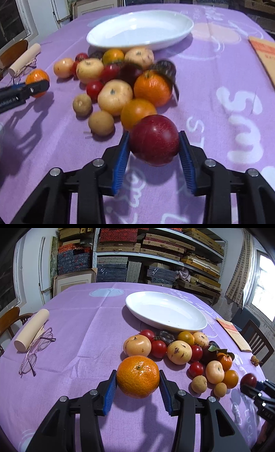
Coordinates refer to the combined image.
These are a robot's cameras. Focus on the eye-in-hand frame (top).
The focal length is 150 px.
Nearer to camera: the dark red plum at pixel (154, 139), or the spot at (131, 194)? The dark red plum at pixel (154, 139).
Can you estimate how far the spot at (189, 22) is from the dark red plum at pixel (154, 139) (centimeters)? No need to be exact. Around 32 centimeters.
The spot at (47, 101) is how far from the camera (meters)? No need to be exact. Around 0.23 meters.
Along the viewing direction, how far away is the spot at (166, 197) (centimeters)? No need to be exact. Around 12 centimeters.
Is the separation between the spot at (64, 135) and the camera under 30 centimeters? Yes.
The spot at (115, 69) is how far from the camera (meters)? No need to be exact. Around 0.21 meters.
